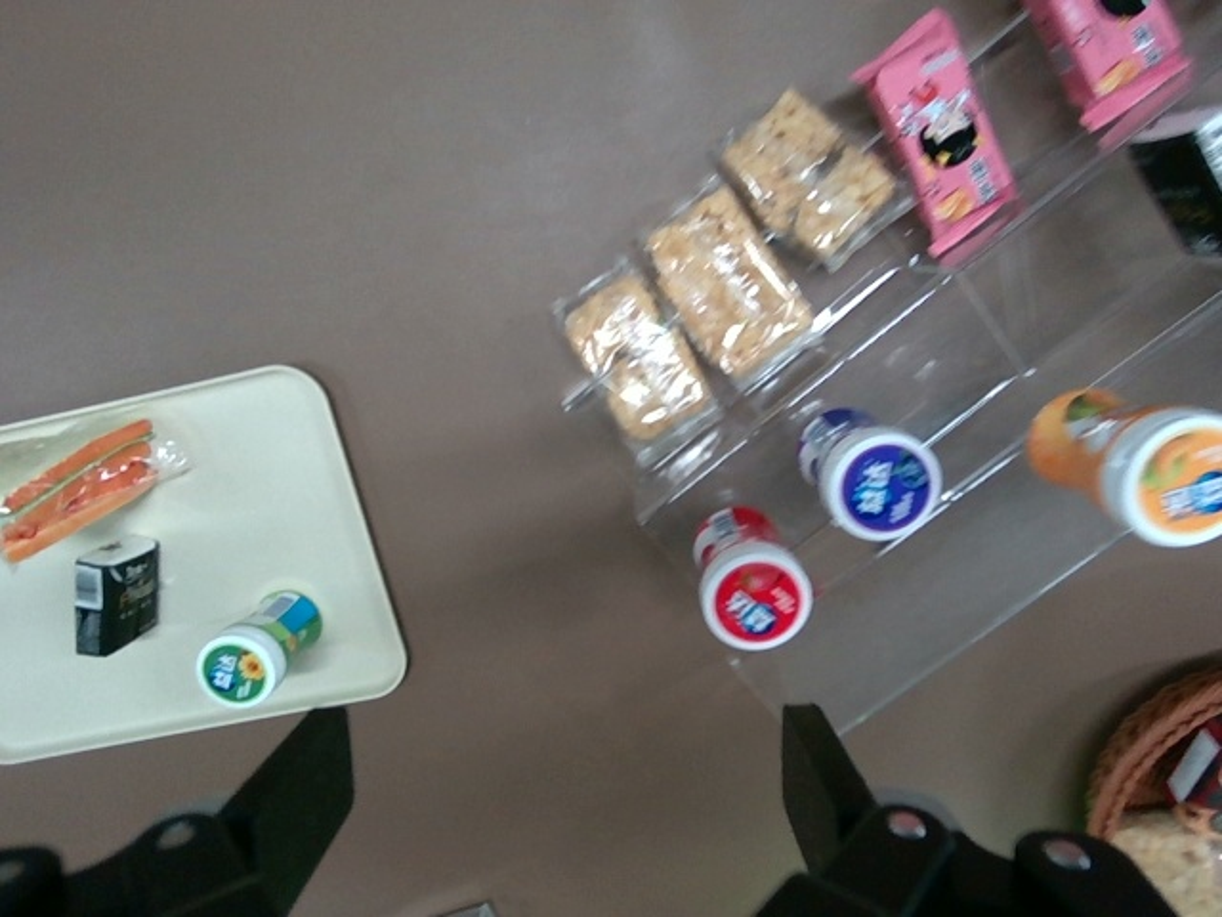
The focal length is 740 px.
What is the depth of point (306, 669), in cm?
58.1
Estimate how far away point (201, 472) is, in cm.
54.7
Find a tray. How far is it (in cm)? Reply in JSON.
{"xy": [285, 499], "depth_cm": 54.9}
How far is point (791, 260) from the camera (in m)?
0.49
